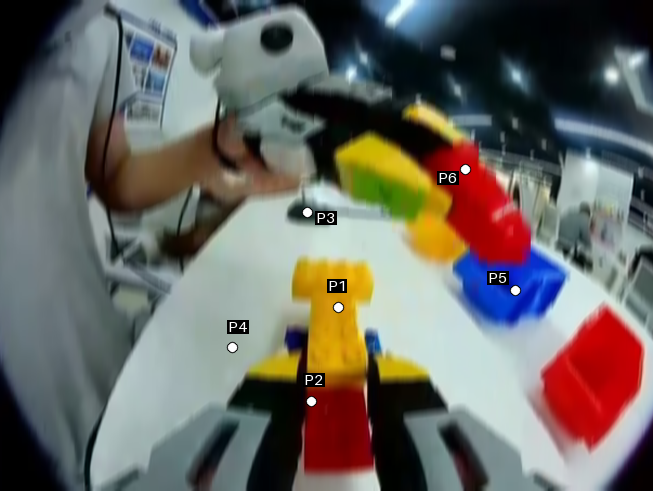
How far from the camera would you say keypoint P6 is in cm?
Roughly 7.6 cm.
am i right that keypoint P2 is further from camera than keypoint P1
No.
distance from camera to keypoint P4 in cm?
Roughly 16.5 cm.
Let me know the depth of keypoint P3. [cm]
Roughly 46.4 cm.
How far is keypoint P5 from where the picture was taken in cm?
Roughly 19.1 cm.
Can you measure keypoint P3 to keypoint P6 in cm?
Roughly 40.1 cm.
